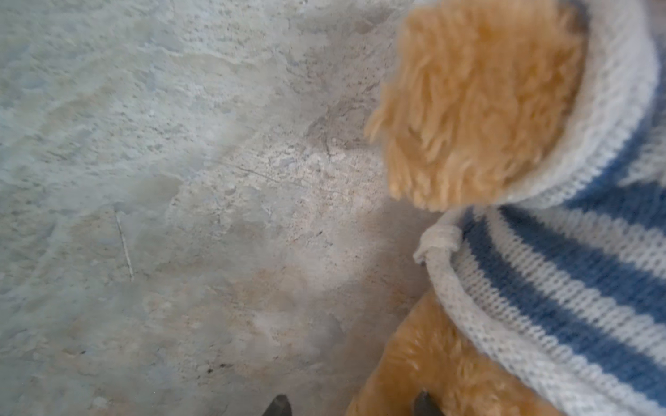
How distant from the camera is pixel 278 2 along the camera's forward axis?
0.14 meters

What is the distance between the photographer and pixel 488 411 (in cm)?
7.5

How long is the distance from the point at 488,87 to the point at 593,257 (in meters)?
0.04

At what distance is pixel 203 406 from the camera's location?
0.11m

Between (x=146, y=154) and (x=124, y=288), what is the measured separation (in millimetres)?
47

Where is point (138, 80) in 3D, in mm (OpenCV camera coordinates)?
(-73, -44, 123)

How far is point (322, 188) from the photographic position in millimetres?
130

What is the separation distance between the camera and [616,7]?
56 millimetres

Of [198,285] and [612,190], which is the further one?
[198,285]

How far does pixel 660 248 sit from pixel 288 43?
0.449 feet

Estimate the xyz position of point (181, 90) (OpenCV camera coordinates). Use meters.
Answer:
(-0.058, -0.042, 0.125)

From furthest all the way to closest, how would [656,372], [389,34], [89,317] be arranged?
1. [389,34]
2. [89,317]
3. [656,372]

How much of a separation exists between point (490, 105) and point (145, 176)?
4.61 inches

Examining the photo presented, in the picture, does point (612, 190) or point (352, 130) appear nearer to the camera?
point (612, 190)

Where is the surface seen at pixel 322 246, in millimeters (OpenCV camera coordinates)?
(-4, 16, 127)

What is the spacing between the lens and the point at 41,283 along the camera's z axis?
0.352 feet

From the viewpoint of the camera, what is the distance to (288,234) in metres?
0.12

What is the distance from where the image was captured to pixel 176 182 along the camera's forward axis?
12.0 centimetres

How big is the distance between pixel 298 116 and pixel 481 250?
0.09m

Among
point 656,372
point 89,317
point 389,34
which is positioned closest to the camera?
point 656,372

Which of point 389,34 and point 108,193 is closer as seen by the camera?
point 108,193

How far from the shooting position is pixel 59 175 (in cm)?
11.3

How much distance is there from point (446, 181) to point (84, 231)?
123mm
